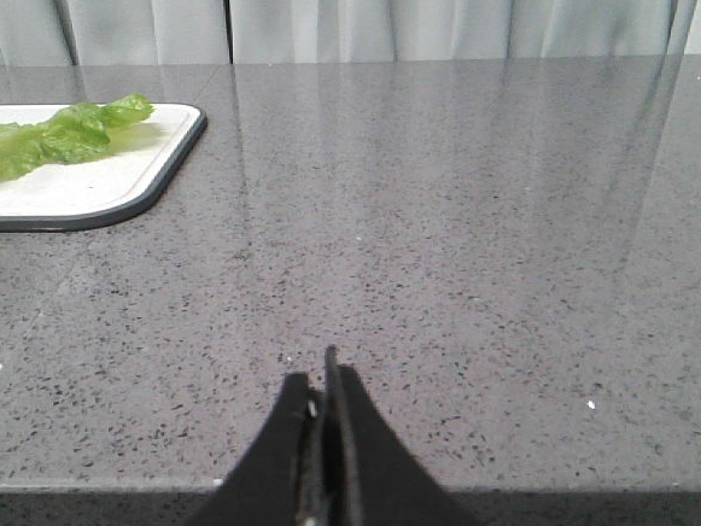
Relative to the gripper, the green ruffled lettuce located at 45,138 is on the left.
Laterally, the white cutting board located at 86,183 lies away from the gripper tips by 0.152 meters to the left.
